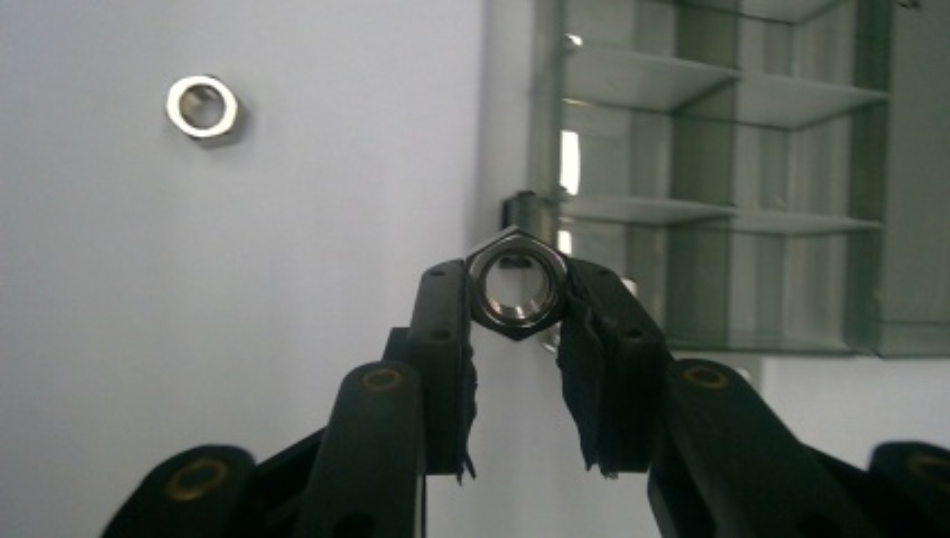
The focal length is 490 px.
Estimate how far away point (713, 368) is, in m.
0.072
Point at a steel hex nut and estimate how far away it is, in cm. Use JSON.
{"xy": [511, 240], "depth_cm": 9.6}
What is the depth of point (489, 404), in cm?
19.2
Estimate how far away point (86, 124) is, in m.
0.165
